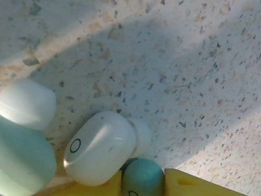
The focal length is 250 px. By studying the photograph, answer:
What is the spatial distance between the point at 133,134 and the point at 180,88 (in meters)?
0.028

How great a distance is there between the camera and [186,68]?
88mm

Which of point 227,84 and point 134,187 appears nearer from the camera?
point 134,187

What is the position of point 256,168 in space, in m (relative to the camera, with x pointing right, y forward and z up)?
(0.090, 0.177, -0.050)

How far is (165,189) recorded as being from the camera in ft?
0.268

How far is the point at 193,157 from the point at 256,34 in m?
0.062

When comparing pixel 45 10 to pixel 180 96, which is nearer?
pixel 45 10

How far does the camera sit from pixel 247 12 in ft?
0.307

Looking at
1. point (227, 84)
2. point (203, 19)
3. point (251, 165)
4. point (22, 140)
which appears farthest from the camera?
point (251, 165)

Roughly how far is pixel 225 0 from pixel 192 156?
70 millimetres

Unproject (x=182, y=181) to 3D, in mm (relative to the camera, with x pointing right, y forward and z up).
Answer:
(17, 81, -27)

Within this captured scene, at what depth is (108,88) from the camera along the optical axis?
7.3cm

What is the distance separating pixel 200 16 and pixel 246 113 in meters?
0.072

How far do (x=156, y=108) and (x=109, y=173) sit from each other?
29 mm

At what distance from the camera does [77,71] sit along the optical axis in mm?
65

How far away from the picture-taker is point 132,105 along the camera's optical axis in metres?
0.082

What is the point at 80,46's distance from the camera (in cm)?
6.3

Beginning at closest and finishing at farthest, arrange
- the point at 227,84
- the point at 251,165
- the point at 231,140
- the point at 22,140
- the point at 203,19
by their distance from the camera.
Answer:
the point at 22,140
the point at 203,19
the point at 227,84
the point at 231,140
the point at 251,165

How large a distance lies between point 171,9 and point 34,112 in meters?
0.047

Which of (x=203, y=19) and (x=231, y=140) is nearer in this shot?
(x=203, y=19)

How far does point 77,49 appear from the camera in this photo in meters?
0.063

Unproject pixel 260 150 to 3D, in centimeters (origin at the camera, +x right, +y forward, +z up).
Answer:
(8.7, 16.6, -3.5)

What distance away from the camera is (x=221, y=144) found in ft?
0.426
